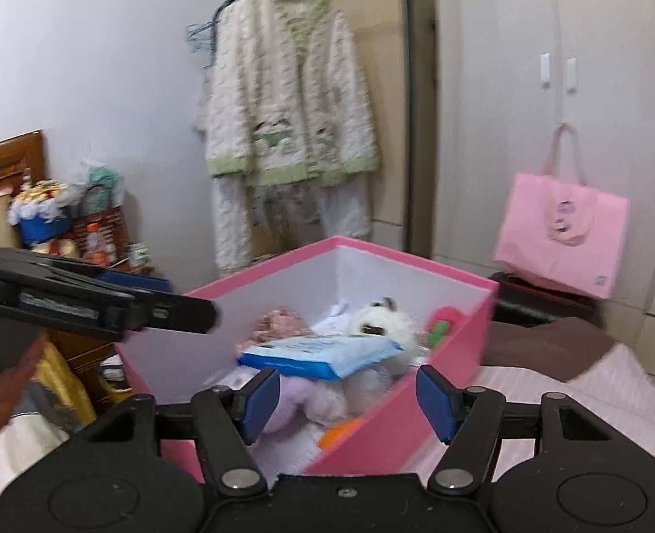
If I'm looking through this camera, how far away is the pink tote bag at pixel (562, 236)? Give it in cm. A rough figure will do. Don't use digits. seventy-three centimetres
Tell me if the striped cover at pixel (599, 387) is nearer to the camera than 10 centimetres. no
Roughly how far is the pink tote bag at pixel (562, 236) from the purple plush at pixel (288, 401) in the actual scene? Give it in cm. A rough figure will do. Don't use digits. seventy-six centimetres
Judge whether the fleece robe at pixel (288, 110) lies more than 200 centimetres away from the camera. no
Taking depth into account, what's the distance between the white panda plush at pixel (383, 321) and the pink strawberry toy at pixel (441, 324)? Give it in cm. A rough figure will do. Don't use digits. five centimetres
Say which is more distant from the camera: the purple plush at pixel (288, 401) or the white panda plush at pixel (383, 321). the white panda plush
How far into the scene is the spot at (299, 79), counting from the camera? Give it in cm. A rough figure will do. Don't use digits. ninety-nine centimetres
